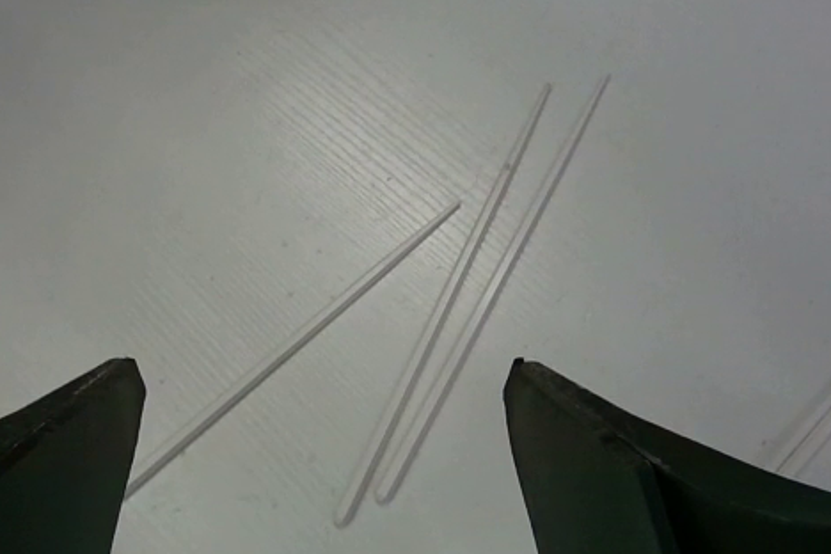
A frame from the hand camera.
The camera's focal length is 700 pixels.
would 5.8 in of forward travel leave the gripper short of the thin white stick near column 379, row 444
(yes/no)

no

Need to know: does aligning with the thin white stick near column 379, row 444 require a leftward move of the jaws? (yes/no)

no

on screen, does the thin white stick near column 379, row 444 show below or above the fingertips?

below

